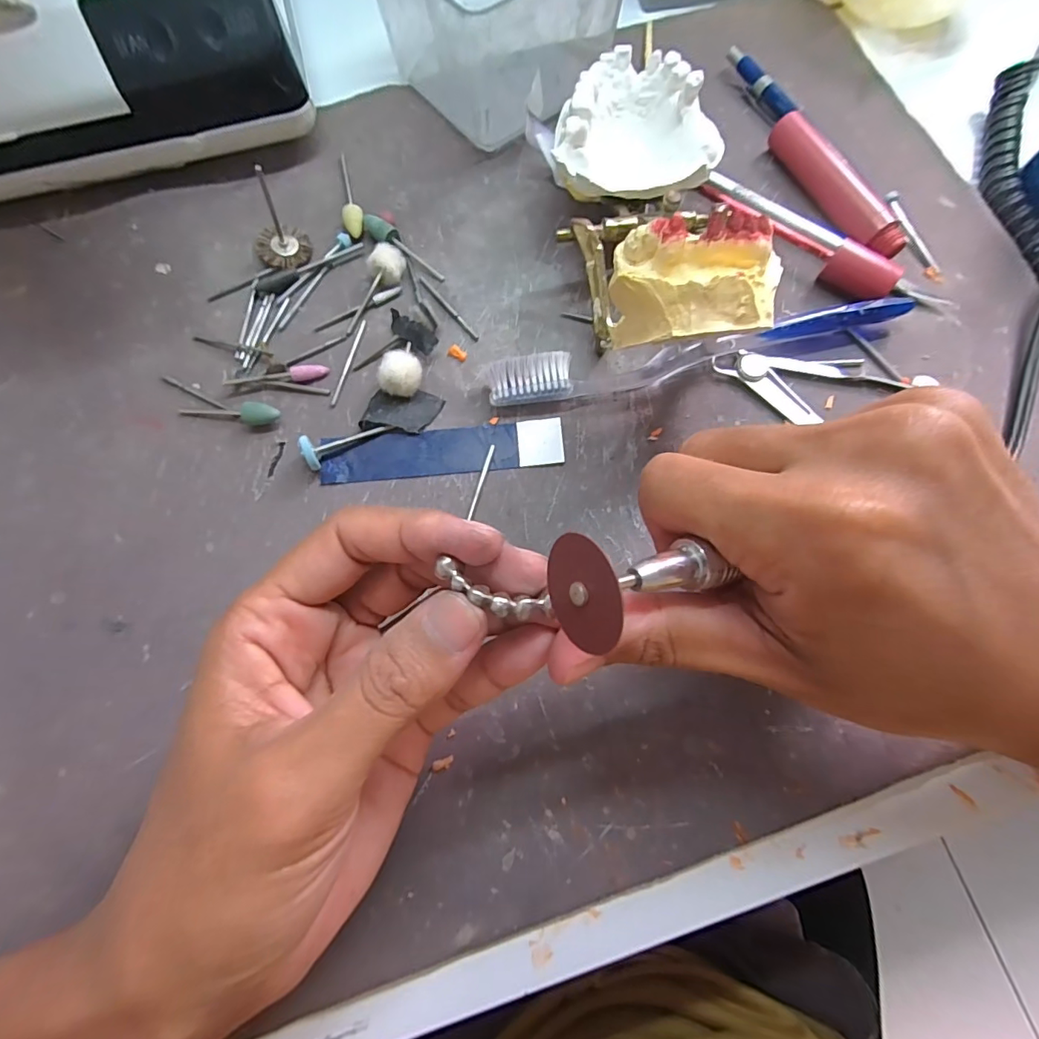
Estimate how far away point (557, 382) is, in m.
0.211
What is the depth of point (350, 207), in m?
0.242
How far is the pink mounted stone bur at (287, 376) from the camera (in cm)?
22.2
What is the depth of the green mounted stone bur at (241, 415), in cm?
21.8
